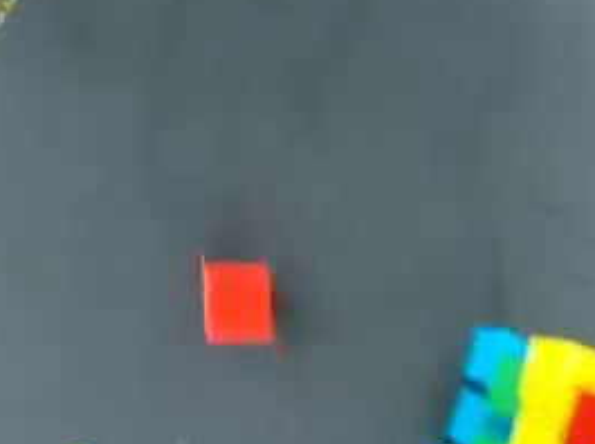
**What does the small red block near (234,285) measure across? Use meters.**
approximately 0.029 meters

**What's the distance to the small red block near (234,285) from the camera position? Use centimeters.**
approximately 20.5 centimeters

